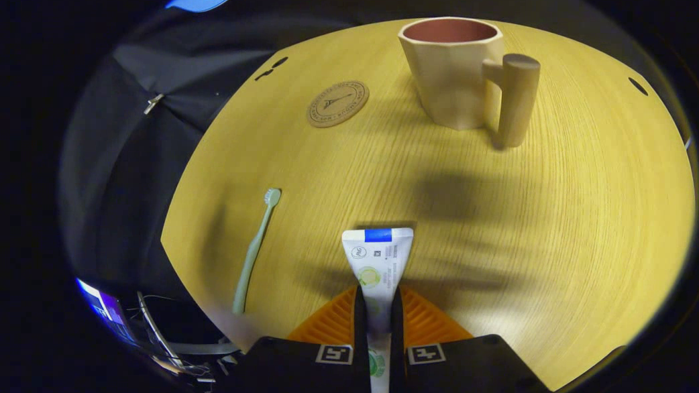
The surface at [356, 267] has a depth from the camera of 141 mm.
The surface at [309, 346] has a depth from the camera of 66 mm.
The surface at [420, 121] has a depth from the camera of 192 mm.
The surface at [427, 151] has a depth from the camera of 176 mm.
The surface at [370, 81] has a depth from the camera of 253 mm.
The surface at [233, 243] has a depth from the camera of 249 mm.
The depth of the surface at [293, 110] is 307 mm.
